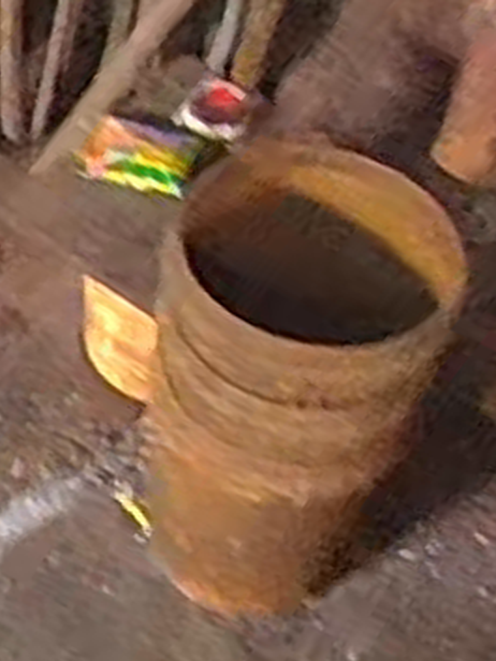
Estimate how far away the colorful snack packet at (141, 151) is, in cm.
161.5
